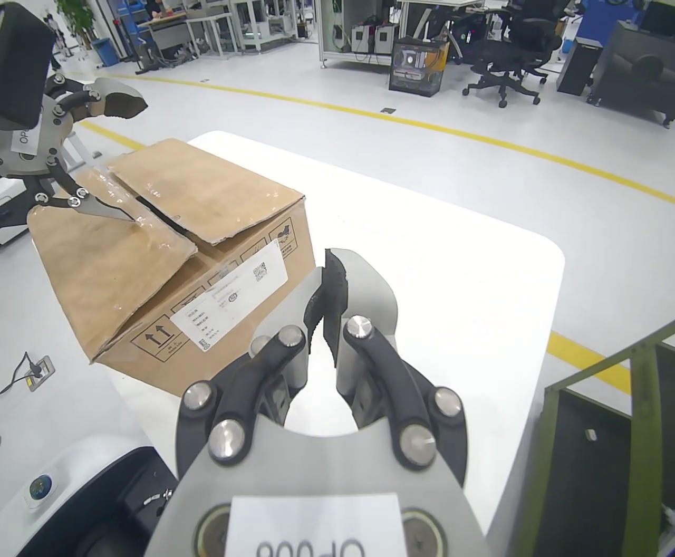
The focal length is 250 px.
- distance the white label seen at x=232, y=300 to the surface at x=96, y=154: 2.96 m.
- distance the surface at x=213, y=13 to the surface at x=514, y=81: 4.80 m.
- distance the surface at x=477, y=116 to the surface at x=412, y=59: 0.88 m.
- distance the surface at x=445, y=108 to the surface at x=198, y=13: 4.70 m.
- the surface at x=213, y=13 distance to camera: 3.95 m.
